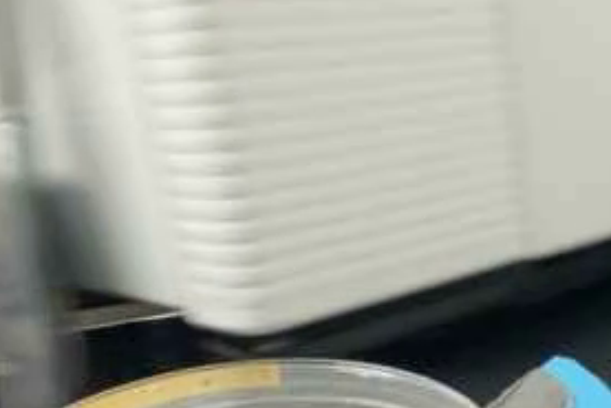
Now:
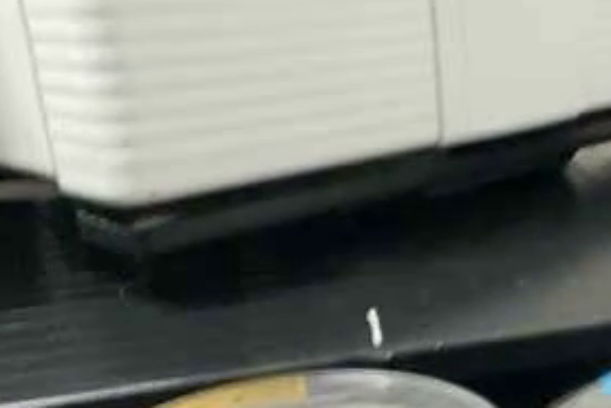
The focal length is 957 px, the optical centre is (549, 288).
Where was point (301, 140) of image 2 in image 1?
[401, 266]
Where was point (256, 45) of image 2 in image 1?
[362, 186]
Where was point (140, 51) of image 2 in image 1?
[263, 201]
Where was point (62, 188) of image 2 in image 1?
[194, 321]
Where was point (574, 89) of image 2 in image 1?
out of view
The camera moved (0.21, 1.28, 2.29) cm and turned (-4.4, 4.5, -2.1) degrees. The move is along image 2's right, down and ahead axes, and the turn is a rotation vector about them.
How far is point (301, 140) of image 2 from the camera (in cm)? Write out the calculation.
In image 1: (401, 266)
Lens distortion: small
Without the rotation = (401, 266) rotated by (4.4, -4.5, 2.1) degrees = (324, 184)
Disparity in y = 184 - 140 = 44 px
Pixels from centre = 184 - 288 = -104 px
Depth = (focal length * move down - pixels from centre * move ahead) / disparity = (957 * 1.28 - (-104) * 2.29) / 44 = (1224.96 - (-238.16)) / 44 = 1463.12 / 44 = 33.3 cm
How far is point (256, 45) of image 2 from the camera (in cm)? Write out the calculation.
In image 1: (362, 186)
Lens distortion: small
Without the rotation = (362, 186) rotated by (4.4, -4.5, 2.1) degrees = (285, 100)
Disparity in y = 100 - 45 = 55 px
Pixels from centre = 100 - 288 = -188 px
Depth = (focal length * move down - pixels from centre * move ahead) / disparity = (957 * 1.28 - (-188) * 2.29) / 55 = (1224.96 - (-430.52)) / 55 = 1655.48 / 55 = 30.1 cm
